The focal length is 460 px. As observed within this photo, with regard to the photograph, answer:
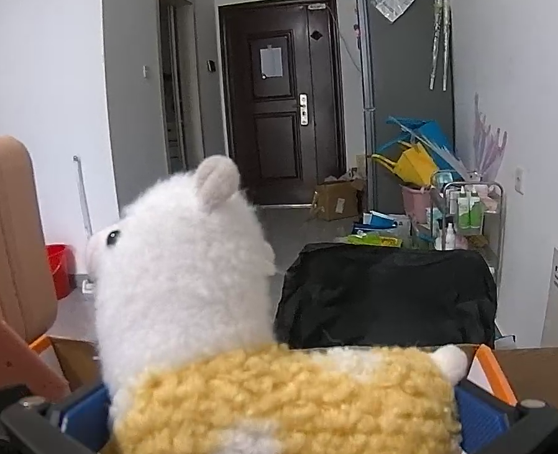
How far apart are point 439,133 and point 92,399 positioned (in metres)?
2.420

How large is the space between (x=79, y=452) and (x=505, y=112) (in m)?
1.902

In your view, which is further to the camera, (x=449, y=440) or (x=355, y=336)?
(x=355, y=336)

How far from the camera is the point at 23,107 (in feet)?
8.549

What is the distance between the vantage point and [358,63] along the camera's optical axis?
4.351 metres

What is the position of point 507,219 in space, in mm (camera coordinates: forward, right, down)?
(1680, 903, -44)

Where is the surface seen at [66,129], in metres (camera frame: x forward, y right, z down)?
(2.608, -1.309, -0.620)

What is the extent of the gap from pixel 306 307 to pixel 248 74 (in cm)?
390.8

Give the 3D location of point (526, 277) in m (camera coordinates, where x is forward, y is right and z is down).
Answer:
(1.449, 0.866, 0.163)

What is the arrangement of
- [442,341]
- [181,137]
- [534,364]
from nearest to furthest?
[534,364] → [442,341] → [181,137]

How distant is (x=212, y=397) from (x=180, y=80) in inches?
161.31

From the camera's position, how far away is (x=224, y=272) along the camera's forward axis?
121 millimetres

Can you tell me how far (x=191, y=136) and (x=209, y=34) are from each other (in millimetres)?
1144

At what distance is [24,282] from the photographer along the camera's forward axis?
1.361 ft

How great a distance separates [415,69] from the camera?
2.639 m

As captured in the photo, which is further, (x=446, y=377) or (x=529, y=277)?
(x=529, y=277)

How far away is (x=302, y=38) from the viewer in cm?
437.6

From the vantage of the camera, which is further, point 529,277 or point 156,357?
point 529,277

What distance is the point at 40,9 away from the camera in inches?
95.36

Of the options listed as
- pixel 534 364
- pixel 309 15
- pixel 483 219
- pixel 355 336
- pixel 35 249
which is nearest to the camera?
pixel 534 364

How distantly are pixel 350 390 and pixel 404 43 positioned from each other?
112.63 inches

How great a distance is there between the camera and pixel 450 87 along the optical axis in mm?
2625

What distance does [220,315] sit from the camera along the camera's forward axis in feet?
0.377
